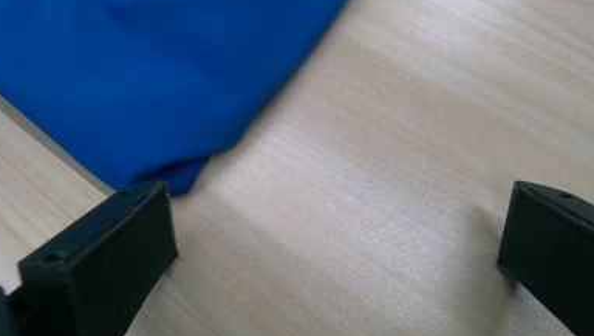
Say which is nearer to the lens: the spot at pixel 444,19 or the spot at pixel 443,195.
spot at pixel 443,195

Give me the direct distance from the spot at pixel 443,195 to the spot at pixel 402,250. (Unit: cm) Number only.
2.2

What's the camera depth reading for the spot at pixel 88,206? (Unit: cm) Number only.
10.3

Tell me how far into the scene the spot at pixel 402,250 sits, measured from the camera. (Unit: cm) Number only.
9.7

How far away from the viewer does the spot at pixel 378,121 sit? (Unit: cm) Number only.
11.2

Does the spot at pixel 492,50 lie beyond 5.1 centimetres of the camera?
Yes

Does the spot at pixel 293,285 fall at a range of less than 4.1 centimetres from the camera?
No

